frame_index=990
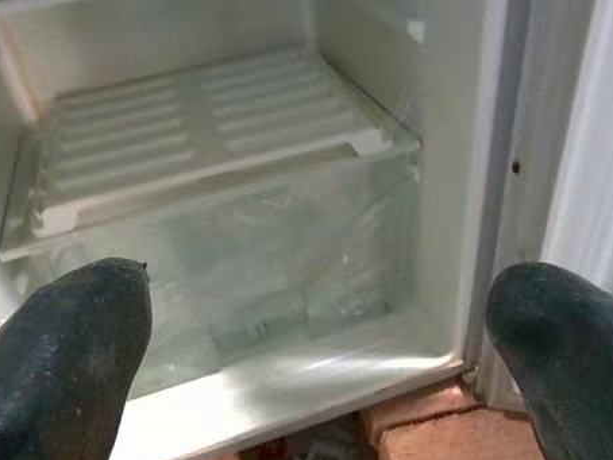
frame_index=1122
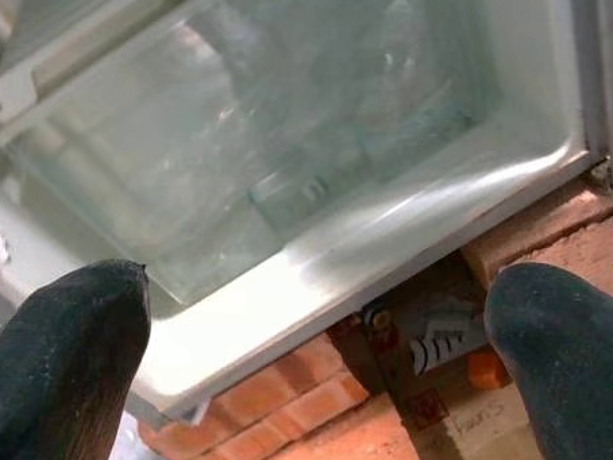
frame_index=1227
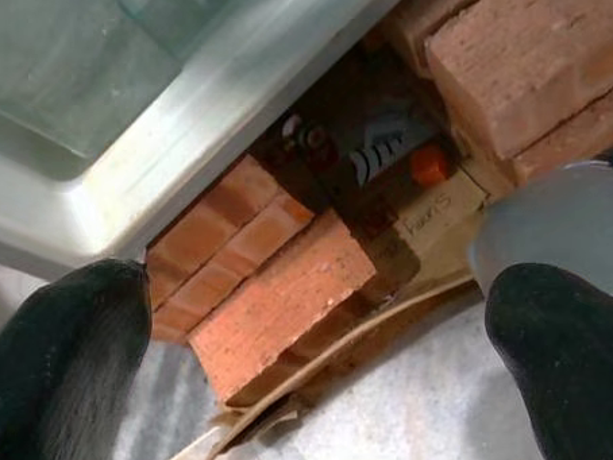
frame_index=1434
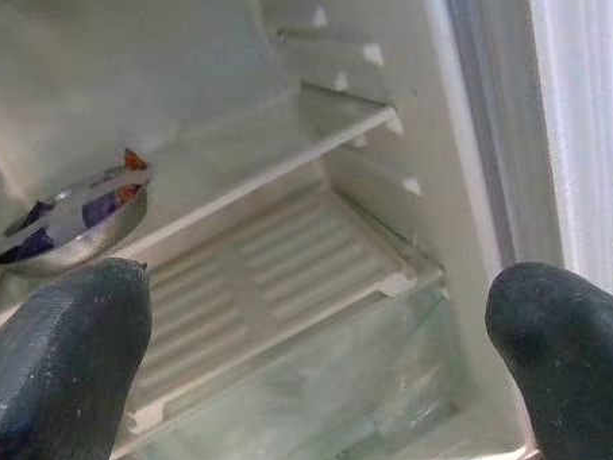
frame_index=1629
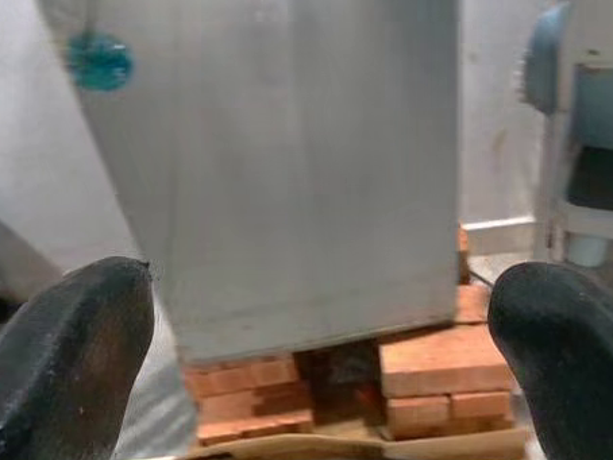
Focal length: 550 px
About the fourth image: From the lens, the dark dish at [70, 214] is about 18 inches away.
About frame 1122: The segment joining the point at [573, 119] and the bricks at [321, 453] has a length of 15 inches.
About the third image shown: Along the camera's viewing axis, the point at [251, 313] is 21 inches out.
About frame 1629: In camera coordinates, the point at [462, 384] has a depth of 34 inches.
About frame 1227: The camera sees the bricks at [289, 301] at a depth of 21 inches.
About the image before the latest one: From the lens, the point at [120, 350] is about 3 inches away.
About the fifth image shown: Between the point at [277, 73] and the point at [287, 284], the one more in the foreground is the point at [277, 73].
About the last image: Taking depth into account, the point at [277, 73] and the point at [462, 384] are 22 inches apart.
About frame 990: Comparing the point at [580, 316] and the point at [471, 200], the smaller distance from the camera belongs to the point at [580, 316].
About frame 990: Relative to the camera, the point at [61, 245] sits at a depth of 18 inches.
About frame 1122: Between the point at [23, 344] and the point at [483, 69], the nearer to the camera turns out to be the point at [23, 344].
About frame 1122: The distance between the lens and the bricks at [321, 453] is 22 inches.
